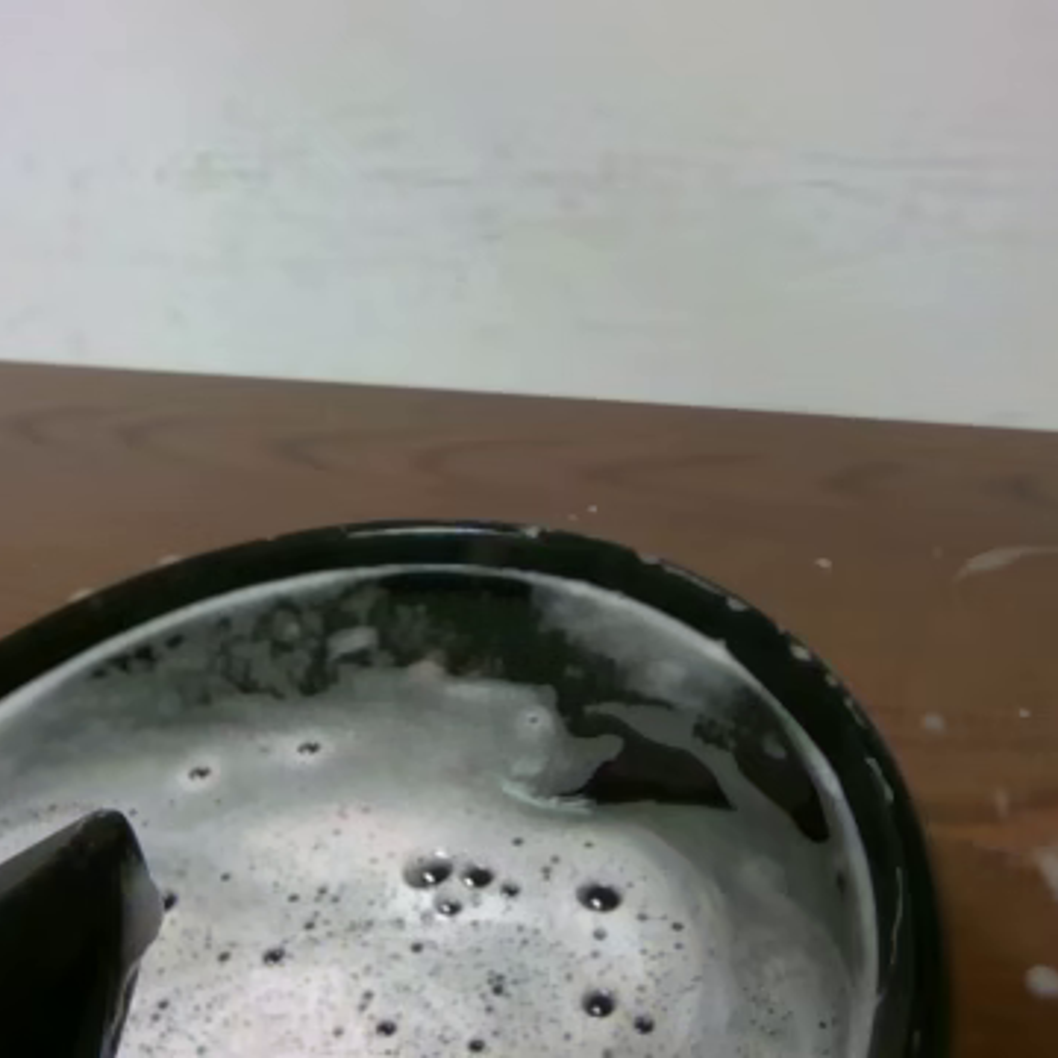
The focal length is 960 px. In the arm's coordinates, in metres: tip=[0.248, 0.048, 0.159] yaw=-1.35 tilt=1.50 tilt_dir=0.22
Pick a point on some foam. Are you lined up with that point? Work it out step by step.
Foam: at (430, 906)
Spot straight below the gripper: below the image
Gap right in the image ≈ -0.051 m
Gap up in the image ≈ 0.129 m
Image right, in the arm's axes = (cos(yaw), sin(yaw)) = (cos(-1.35), sin(-1.35)) = (0.219, -0.976)
Image up, in the arm's axes = (-sin(yaw), cos(yaw)) = (0.976, 0.219)
Move = gap right × image right + gap up × image up = -0.051 × (0.219, -0.976) + 0.129 × (0.976, 0.219) = (0.115, 0.078) m
Target = tip + move = (0.248, 0.048) + (0.115, 0.078) = (0.363, 0.126) m
Length of the move = √(0.115² + 0.078²) = 0.139 m
Lined up (within 0.02 m)? 0.139 ≥ 0.02, so no
